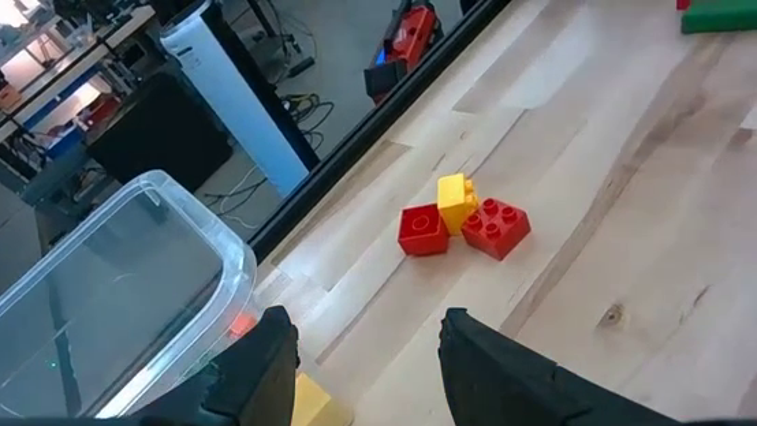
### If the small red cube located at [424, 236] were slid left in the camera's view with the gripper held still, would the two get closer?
yes

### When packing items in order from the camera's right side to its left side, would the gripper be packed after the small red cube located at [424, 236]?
yes

